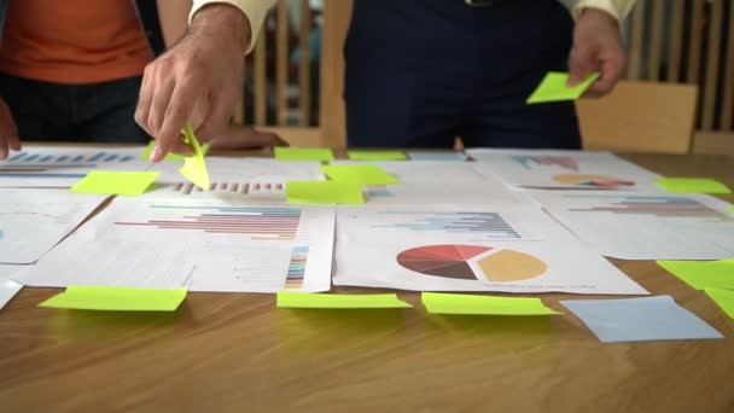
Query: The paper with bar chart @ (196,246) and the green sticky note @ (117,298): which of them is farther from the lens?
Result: The paper with bar chart lies farther out.
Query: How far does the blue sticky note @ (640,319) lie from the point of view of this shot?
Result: About 591 millimeters.
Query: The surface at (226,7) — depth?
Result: 872 millimeters from the camera.
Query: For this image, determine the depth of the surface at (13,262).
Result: 640 millimeters.
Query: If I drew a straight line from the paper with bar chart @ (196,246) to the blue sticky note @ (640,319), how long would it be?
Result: That's roughly 269 millimeters.
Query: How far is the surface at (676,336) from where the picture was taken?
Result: That's 573 millimeters.
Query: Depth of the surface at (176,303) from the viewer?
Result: 581 millimeters, roughly.
